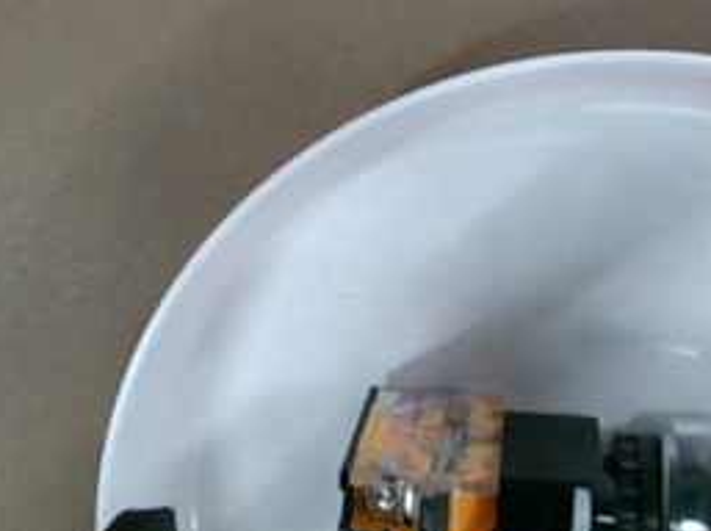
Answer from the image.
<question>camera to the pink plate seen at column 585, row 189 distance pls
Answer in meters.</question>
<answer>Estimated at 0.184 m.</answer>
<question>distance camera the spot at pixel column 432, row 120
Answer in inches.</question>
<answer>About 7.1 in from the camera.</answer>
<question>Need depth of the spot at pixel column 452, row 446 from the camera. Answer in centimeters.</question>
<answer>I'd say 18.8 cm.</answer>
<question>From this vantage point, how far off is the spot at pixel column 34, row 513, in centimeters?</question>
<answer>23.2 cm.</answer>
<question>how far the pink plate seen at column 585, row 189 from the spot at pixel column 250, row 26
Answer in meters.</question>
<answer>My estimate is 0.066 m.</answer>
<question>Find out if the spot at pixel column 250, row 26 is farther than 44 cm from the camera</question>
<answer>nope</answer>
